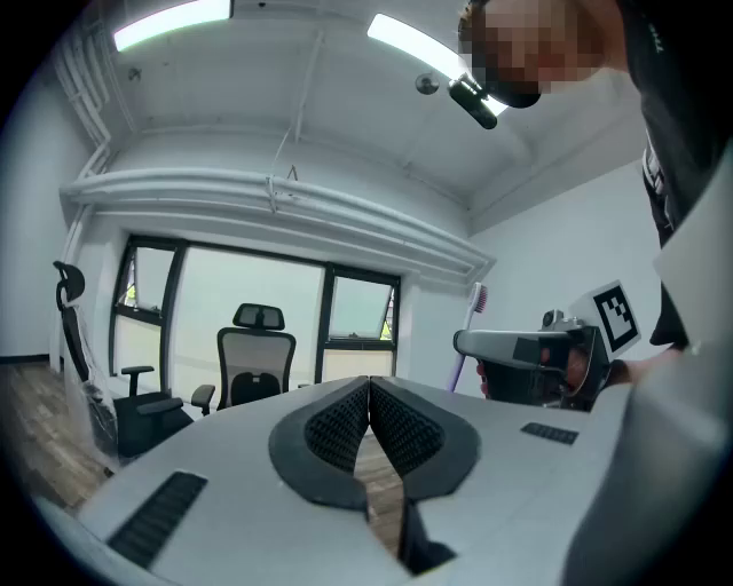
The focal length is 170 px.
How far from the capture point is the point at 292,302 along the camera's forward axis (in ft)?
5.864

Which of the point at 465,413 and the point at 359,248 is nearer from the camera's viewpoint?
the point at 465,413

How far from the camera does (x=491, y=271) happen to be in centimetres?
200.5

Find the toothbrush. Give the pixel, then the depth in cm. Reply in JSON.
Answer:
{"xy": [477, 302], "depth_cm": 17.2}

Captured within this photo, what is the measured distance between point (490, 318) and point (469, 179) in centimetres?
208.6

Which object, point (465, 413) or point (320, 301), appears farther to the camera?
point (320, 301)

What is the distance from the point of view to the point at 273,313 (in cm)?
116.9

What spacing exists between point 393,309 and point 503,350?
2096 millimetres

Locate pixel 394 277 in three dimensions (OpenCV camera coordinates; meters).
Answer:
(0.347, -0.194, 2.220)

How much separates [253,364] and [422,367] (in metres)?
1.686

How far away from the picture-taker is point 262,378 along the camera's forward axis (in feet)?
3.178

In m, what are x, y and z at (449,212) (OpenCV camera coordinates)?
(1.223, -1.204, 2.314)

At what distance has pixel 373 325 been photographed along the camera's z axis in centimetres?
216.3

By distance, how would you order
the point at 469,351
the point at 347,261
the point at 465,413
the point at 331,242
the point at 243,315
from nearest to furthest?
the point at 465,413 → the point at 469,351 → the point at 243,315 → the point at 331,242 → the point at 347,261

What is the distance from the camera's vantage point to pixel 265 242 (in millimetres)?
1460

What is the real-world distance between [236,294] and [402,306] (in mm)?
1908

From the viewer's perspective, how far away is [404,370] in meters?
1.854

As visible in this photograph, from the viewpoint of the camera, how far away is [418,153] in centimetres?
189.3
